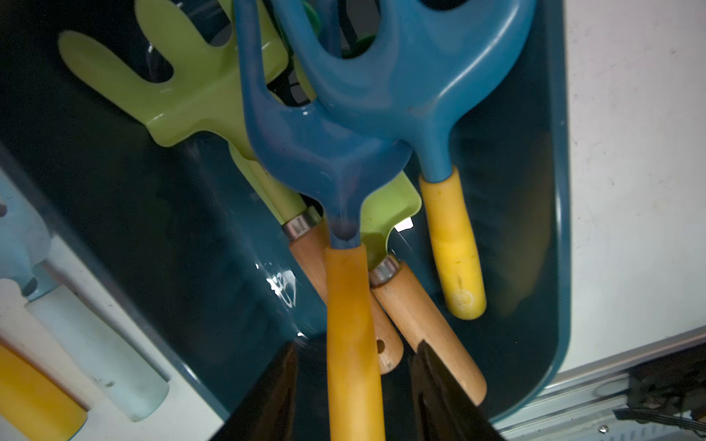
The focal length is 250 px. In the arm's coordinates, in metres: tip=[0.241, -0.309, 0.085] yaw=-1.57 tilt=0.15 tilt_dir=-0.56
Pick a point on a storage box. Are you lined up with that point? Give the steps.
Storage box: at (561, 229)
Where the gripper would land: (353, 356)
Error right in the picture: about 0.080 m
Error up in the picture: about 0.043 m
Picture right, in the arm's axes = (cos(yaw), sin(yaw)) = (cos(-1.57), sin(-1.57)) = (0.001, -1.000)
Picture up, in the arm's axes = (-sin(yaw), cos(yaw)) = (1.000, 0.001)
Move = error right * picture right + error up * picture up = 0.080 * (0.001, -1.000) + 0.043 * (1.000, 0.001) = (0.043, -0.080) m
New position = tip + move = (0.241, -0.309) + (0.043, -0.080) = (0.284, -0.389) m
Distance to move = sqrt(0.043^2 + (-0.080)^2) = 0.091 m
Lined up (within 0.02 m)? 0.091 >= 0.02, so no
